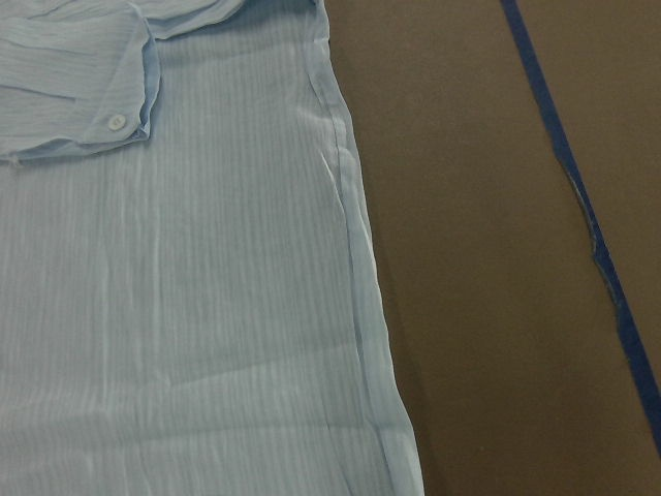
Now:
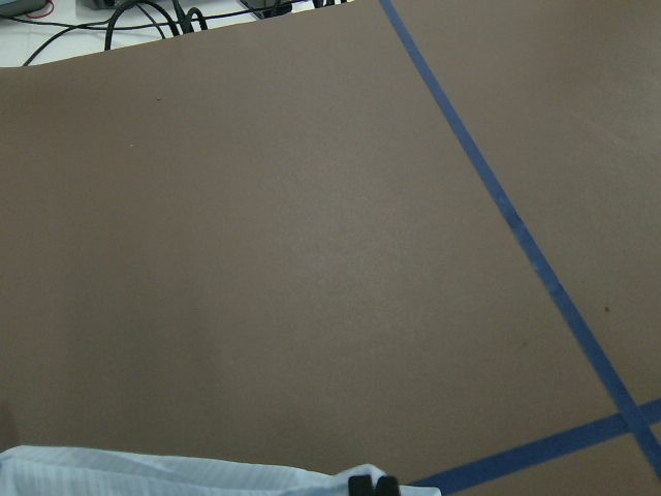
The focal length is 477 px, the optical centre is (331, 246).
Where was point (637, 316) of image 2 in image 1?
out of view
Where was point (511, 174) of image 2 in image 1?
out of view
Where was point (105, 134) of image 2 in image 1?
out of view
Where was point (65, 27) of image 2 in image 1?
out of view
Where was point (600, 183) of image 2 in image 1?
out of view
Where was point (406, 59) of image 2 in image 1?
out of view
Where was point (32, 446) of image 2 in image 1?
out of view
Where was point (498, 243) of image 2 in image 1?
out of view
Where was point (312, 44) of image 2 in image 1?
out of view
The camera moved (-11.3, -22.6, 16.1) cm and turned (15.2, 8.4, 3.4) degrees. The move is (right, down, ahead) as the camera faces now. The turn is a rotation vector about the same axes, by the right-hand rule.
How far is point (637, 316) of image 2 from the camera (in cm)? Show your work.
In image 1: out of view, so can't triangulate
Depth ≈ 27.3 cm
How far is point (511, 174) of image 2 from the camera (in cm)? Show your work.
In image 1: out of view, so can't triangulate
Depth ≈ 33.2 cm
